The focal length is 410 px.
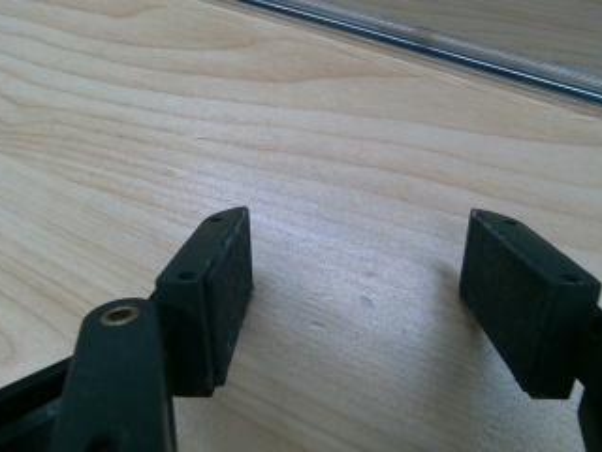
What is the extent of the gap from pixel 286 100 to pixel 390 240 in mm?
62

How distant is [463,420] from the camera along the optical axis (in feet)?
0.292

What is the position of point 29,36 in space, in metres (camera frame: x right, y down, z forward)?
(-0.105, -0.073, 0.163)

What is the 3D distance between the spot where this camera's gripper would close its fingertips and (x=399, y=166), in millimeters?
31

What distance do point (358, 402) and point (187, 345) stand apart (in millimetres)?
47

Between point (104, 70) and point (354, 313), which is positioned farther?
point (104, 70)

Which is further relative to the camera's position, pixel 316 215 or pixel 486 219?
pixel 316 215

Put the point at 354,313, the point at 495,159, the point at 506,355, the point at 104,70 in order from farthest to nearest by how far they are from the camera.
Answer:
1. the point at 104,70
2. the point at 495,159
3. the point at 354,313
4. the point at 506,355

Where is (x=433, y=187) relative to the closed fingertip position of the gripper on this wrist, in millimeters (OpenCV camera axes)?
(24, -18, 8)

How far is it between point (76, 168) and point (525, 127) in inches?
5.65

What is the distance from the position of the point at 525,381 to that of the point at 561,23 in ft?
0.493

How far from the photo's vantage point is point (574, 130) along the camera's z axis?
127mm

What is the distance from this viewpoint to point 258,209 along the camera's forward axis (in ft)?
0.390

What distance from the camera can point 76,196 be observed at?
0.125 m

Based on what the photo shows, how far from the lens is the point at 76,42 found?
16.0cm

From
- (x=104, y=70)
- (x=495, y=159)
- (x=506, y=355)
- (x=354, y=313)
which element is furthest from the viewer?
(x=104, y=70)

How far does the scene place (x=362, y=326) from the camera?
0.330 ft

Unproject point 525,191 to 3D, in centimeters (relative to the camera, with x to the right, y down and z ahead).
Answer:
(6.7, -1.0, 11.7)

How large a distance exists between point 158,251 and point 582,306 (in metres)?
0.098

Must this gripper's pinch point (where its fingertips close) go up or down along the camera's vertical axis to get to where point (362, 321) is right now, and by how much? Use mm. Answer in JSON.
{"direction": "down", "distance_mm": 17}

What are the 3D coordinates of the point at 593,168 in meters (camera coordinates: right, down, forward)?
(0.090, -0.018, 0.120)

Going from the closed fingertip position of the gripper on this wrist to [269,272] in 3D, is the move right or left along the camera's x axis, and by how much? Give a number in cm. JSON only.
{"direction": "left", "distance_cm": 2.4}

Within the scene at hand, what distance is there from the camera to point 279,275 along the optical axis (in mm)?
108

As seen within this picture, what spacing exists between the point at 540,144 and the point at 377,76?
0.059 metres

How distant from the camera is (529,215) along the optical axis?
0.113m

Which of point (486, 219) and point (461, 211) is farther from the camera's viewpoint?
point (461, 211)

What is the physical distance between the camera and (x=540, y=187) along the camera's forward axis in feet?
0.386
